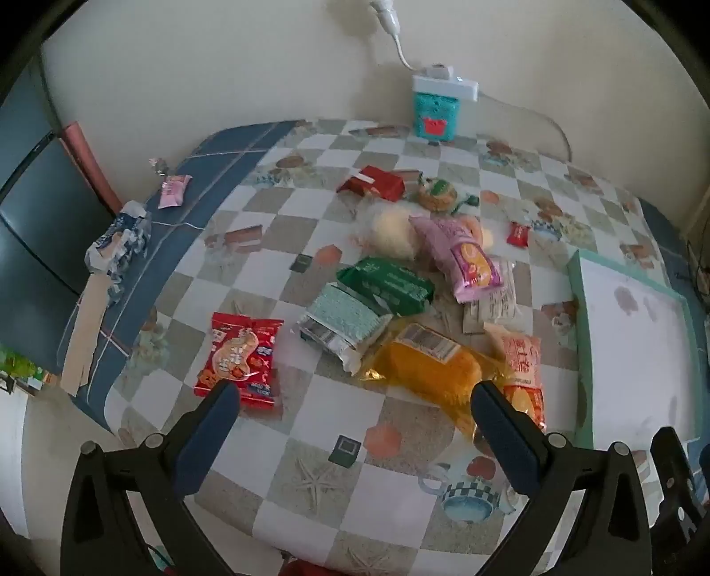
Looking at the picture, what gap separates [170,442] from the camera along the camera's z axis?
0.197 ft

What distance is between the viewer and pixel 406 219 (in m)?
0.262

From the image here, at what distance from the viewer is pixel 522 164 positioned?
37.4 cm

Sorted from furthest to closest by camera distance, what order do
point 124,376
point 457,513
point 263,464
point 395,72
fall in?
point 395,72 → point 124,376 → point 263,464 → point 457,513

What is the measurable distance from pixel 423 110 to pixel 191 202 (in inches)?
17.23

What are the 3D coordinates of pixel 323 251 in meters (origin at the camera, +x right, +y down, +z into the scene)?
(-0.034, -0.060, 0.305)

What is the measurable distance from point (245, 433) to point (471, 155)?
0.511 m

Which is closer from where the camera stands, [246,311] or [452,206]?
[246,311]

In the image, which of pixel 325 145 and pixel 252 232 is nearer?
pixel 252 232

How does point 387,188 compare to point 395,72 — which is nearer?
point 387,188

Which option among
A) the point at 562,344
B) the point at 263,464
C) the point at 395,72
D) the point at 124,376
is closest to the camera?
the point at 263,464

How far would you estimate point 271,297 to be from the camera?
28.0 cm

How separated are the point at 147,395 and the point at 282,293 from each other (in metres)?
0.202

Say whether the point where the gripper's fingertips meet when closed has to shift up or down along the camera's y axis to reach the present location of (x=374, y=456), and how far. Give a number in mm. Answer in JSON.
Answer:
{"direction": "down", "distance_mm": 87}

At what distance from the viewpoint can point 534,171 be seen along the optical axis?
0.362 m

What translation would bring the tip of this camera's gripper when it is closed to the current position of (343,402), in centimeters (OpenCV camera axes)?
(-0.8, 4.8, 9.0)

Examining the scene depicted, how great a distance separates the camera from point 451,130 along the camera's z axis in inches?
15.54

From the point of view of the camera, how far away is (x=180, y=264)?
1.061 feet

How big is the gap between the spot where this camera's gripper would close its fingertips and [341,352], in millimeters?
87

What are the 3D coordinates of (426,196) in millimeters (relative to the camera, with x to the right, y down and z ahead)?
(90, -133, 311)

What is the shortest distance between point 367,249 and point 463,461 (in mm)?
236

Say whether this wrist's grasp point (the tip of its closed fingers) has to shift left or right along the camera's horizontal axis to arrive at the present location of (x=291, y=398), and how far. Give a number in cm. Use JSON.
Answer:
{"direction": "left", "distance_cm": 5.5}

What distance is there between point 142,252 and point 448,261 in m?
0.458

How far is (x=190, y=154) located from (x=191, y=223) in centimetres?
33.8

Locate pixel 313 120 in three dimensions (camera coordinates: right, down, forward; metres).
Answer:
(-0.088, -0.404, 0.494)

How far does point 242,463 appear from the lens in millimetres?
194

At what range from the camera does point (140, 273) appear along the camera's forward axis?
0.328 meters
